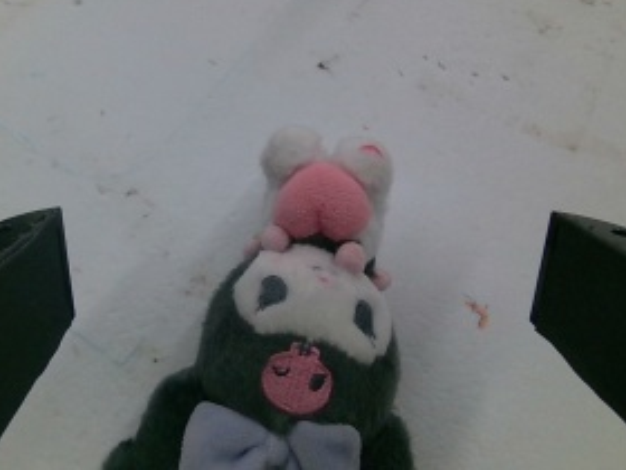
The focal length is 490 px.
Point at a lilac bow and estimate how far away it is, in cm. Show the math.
Location: (226, 442)
Edges: (184, 436), (358, 436)
Apparent size = 358 − 184 = 174 px
Actual size ≈ 4.7 cm
Depth = focal length × actual size ÷ apparent size = 490 × 4.7 ÷ 174 = 13.2 cm
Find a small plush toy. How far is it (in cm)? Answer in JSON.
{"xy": [280, 399], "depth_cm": 13.0}
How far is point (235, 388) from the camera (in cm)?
13.3
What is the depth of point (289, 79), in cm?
24.7
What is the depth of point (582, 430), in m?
0.162
